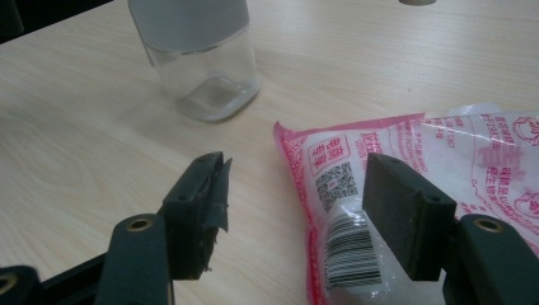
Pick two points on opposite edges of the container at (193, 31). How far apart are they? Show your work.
Real span ~ 8.3 cm
Edges: (152, 64), (251, 49)
Apparent span = sqrt((251 - 152)**2 + (64 - 49)**2) = 100 px
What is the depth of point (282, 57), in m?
0.31
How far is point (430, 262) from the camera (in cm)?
6.9
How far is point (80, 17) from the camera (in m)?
0.51
